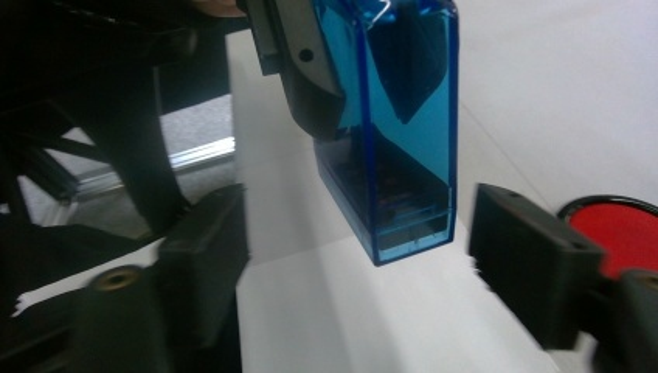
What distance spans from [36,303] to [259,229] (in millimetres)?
128

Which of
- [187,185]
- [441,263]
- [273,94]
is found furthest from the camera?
[187,185]

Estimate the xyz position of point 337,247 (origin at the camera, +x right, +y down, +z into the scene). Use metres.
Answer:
(0.006, 0.038, 0.210)

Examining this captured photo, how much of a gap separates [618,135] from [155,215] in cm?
49.4

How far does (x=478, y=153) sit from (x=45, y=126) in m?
1.394

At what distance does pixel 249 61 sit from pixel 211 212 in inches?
12.94

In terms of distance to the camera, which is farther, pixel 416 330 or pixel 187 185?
pixel 187 185

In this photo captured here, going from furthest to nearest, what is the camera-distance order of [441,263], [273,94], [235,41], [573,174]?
[235,41], [273,94], [573,174], [441,263]

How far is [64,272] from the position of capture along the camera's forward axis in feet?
0.738

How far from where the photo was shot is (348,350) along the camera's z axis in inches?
6.73

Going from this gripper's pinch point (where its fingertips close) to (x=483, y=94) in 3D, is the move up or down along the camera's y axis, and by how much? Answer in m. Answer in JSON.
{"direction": "up", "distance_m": 0.086}

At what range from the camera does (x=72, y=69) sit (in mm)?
286

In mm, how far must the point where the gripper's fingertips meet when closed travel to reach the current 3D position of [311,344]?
99

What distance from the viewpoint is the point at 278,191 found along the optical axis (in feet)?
0.812

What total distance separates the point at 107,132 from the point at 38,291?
218 mm

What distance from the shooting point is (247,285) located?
0.665 feet

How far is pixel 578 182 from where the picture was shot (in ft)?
0.704

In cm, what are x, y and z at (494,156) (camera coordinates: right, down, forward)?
(11.9, -2.2, 23.9)

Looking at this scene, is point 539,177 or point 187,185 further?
point 187,185

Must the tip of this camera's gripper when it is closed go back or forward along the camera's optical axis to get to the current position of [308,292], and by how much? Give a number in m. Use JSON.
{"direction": "forward", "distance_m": 0.082}

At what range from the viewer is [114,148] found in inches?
14.85

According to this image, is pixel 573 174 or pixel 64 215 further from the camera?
pixel 64 215

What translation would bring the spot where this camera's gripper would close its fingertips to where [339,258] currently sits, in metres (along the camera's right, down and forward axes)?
(-0.002, 0.035, 0.093)

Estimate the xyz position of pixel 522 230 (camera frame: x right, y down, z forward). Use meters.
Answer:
(0.044, 0.010, 0.075)

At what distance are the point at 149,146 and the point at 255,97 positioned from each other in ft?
0.515

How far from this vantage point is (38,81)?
0.285 meters

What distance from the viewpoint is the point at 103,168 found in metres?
1.370
